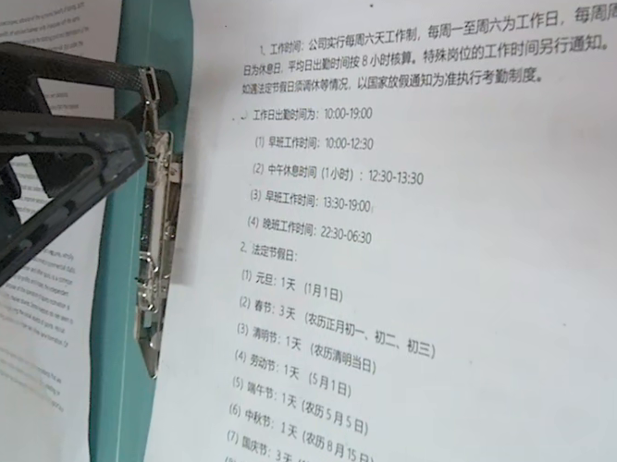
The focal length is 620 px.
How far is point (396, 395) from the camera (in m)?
0.20
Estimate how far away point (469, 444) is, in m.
0.18
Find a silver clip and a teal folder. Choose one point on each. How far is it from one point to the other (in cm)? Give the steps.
Silver clip: pixel (166, 235), depth ≈ 26.9 cm
Teal folder: pixel (154, 11), depth ≈ 29.5 cm
Offset across the image ≈ 9.9 cm
Depth offset = 29.5 − 26.9 = 2.6 cm
Distance = √(offset across the image² + depth offset²) = √(9.9² + 2.6²) = 10.2 cm
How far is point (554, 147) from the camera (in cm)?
16.9
